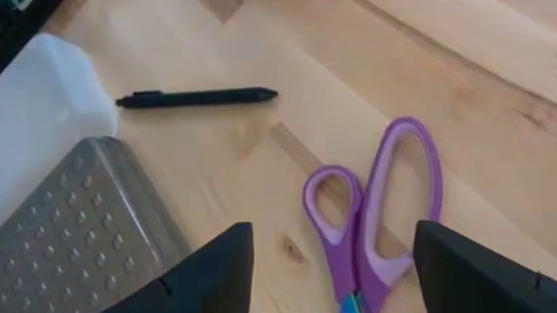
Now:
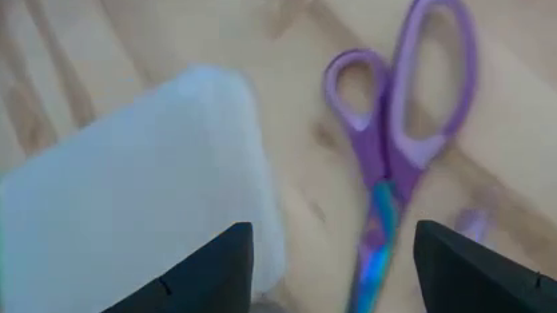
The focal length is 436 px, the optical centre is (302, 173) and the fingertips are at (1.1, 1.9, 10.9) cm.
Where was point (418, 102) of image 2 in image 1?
[385, 219]
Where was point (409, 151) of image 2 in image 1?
[378, 268]
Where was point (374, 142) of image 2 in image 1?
[347, 257]
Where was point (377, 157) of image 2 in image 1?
[349, 271]
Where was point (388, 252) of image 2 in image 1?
out of view
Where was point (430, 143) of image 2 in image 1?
[397, 264]
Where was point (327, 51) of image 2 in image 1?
[292, 170]
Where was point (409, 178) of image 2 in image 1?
[377, 295]
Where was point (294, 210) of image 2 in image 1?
out of view
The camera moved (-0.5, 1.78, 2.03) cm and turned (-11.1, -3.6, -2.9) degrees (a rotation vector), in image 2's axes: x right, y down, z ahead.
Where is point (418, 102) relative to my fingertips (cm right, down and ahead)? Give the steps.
Match in image 1: (385, 219)
Lens distortion: small
With the camera's turn undone = (385, 219) rotated by (11.1, 3.6, 2.9) degrees = (413, 139)
Shift in y = 139 - 102 = 37 px
Pixels from centre = 139 - 173 = -34 px
Depth = (focal length * move down - pixels from centre * move ahead) / shift = (436 * 1.78 - (-34) * 2.03) / 37 = (776.08 - (-69.02)) / 37 = 845.1 / 37 = 22.8 cm
Right of the camera = (x - centre x) * depth / focal length = (418 - 302) * 22.8 / 436 = 6.1 cm
Down from the camera = (y - centre y) * depth / focal length = (102 - 173) * 22.8 / 436 = -3.7 cm
From the fingertips = (right, down, depth) - fingertips = (6.1, -3.7, 22.8) - (1.1, 1.9, 10.9) = (5.0, -5.6, 11.9) cm
Between the fingers? no
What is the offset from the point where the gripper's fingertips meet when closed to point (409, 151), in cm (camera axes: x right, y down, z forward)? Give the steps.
Match in image 1: (378, 268)
Lens distortion: small
With the camera's turn undone = (378, 268) rotated by (11.1, 3.6, 2.9) degrees = (402, 187)
Shift in y = 187 - 151 = 36 px
Pixels from centre = 187 - 173 = 14 px
Depth = (focal length * move down - pixels from centre * move ahead) / shift = (436 * 1.78 - 14 * 2.03) / 36 = (776.08 - 28.42) / 36 = 747.66 / 36 = 20.8 cm
Right of the camera = (x - centre x) * depth / focal length = (409 - 302) * 20.8 / 436 = 5.1 cm
Down from the camera = (y - centre y) * depth / focal length = (151 - 173) * 20.8 / 436 = -1.0 cm
From the fingertips = (right, down, depth) - fingertips = (5.1, -1.0, 20.8) - (1.1, 1.9, 10.9) = (4.0, -2.9, 9.9) cm
Between the fingers? no
